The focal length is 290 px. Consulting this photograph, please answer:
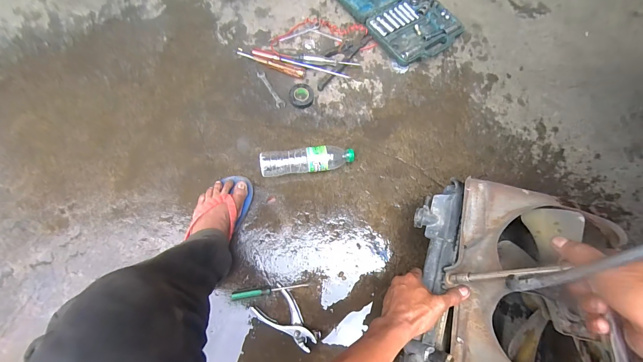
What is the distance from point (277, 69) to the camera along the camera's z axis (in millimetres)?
788

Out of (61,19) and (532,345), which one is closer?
(532,345)

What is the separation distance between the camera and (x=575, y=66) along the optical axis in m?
0.827

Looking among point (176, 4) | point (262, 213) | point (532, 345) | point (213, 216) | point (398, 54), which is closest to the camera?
point (532, 345)

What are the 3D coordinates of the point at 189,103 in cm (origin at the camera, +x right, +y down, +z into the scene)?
(-33.8, -19.7, 75.1)

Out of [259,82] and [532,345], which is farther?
[259,82]

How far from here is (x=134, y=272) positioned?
0.777ft

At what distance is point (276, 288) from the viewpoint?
626 mm

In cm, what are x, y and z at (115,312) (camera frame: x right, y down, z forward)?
(-13.2, 8.4, 18.8)

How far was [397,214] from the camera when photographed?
27.32 inches

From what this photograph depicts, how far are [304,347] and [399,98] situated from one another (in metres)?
0.637

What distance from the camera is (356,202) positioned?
70.1cm

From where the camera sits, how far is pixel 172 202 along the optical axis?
26.61 inches

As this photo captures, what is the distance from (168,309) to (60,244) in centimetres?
61.1

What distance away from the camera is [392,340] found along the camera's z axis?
38.4 centimetres

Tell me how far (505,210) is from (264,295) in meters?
0.488

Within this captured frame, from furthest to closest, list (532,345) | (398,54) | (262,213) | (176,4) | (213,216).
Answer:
(176,4) → (398,54) → (262,213) → (213,216) → (532,345)

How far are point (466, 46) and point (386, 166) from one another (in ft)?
1.460

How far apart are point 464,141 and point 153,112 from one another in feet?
2.609

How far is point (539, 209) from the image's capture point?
0.498 meters

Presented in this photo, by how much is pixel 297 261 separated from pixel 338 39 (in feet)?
2.025

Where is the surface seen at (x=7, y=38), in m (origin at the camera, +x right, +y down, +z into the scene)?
(-0.853, -0.387, 0.800)

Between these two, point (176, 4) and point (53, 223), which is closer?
point (53, 223)
